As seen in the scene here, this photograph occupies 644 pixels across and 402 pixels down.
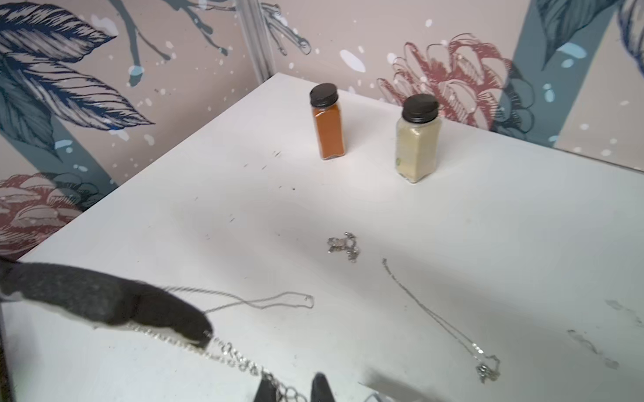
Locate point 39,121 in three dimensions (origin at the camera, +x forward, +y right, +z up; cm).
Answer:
(48.9, -50.8, 13.3)

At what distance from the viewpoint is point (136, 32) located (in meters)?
0.56

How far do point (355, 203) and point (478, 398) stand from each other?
254mm

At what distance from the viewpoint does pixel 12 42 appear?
0.44 meters

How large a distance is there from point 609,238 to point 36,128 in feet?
2.80

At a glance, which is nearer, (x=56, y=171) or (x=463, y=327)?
(x=463, y=327)

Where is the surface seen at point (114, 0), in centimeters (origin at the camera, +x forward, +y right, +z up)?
(52.1, -37.9, 33.8)

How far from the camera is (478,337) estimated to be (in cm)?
30.3

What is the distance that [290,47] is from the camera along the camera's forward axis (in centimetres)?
72.0

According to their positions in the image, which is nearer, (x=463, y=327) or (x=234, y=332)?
(x=463, y=327)

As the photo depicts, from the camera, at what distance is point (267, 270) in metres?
0.39

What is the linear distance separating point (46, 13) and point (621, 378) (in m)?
0.85

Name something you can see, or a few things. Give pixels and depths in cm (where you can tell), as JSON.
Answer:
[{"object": "necklace", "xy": [239, 359]}, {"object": "black foam insert", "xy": [103, 293], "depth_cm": 8.1}]

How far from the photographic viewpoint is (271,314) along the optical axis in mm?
346

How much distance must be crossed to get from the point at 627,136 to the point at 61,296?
590 millimetres

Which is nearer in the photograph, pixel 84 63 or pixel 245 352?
pixel 245 352

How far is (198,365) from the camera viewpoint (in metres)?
0.32

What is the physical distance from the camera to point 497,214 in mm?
394
